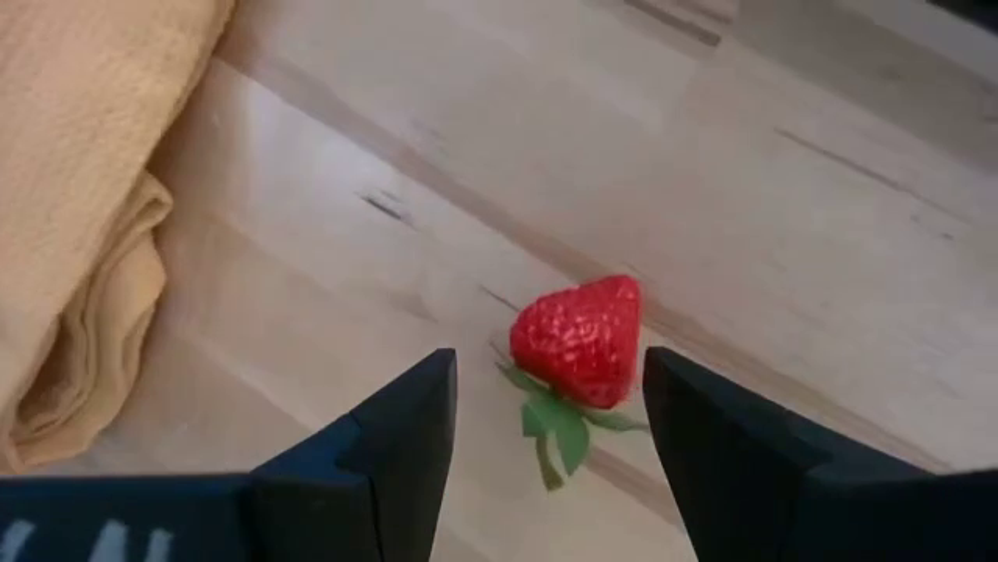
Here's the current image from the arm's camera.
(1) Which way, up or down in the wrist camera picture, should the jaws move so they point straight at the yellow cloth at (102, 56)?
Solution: up
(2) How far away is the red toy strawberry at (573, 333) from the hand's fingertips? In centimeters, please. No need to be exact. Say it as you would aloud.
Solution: one centimetre
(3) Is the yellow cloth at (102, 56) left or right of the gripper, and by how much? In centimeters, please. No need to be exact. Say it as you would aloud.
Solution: left twelve centimetres
